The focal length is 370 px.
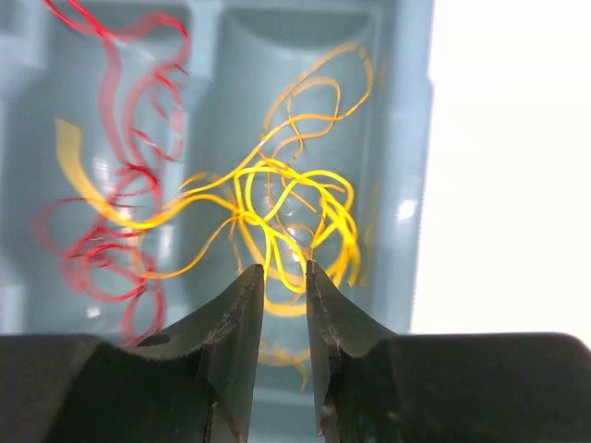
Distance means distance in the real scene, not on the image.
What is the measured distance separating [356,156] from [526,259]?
0.158 m

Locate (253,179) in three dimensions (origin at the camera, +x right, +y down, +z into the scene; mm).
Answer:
(-34, -34, 281)

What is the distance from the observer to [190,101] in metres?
0.230

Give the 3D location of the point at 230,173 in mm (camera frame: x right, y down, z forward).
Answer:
(-50, -38, 271)

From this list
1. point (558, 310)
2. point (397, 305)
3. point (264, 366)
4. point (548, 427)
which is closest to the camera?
point (548, 427)

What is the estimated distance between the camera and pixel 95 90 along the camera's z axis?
28.8 centimetres

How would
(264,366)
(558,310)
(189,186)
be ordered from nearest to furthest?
1. (189,186)
2. (264,366)
3. (558,310)

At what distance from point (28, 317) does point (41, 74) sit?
0.561 ft

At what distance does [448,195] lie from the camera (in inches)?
11.06

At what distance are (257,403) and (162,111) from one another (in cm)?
22.5

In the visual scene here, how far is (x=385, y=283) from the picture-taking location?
191 millimetres

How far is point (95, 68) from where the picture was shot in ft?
0.937

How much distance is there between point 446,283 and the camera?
0.280 metres

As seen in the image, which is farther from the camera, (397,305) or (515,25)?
(515,25)

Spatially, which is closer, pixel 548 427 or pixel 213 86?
pixel 548 427

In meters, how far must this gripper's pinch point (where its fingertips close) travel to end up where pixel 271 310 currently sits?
0.138

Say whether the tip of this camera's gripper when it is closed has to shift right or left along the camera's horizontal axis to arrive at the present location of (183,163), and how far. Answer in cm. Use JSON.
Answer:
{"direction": "left", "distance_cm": 6.4}

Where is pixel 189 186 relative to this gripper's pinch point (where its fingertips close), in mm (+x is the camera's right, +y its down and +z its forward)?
(-62, -43, 79)

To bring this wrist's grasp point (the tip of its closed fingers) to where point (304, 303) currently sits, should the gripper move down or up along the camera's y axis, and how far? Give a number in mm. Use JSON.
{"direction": "down", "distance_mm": 40}

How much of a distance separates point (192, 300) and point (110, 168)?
0.133m

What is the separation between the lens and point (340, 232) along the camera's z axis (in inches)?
10.45

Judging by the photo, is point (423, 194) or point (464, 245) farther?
point (464, 245)

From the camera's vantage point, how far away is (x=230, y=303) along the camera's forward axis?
10.0cm

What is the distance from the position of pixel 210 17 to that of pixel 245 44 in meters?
0.033

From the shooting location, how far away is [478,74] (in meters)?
0.280

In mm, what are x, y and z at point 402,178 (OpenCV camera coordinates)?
(55, -24, 193)

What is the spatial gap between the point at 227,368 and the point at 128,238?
23.0 centimetres
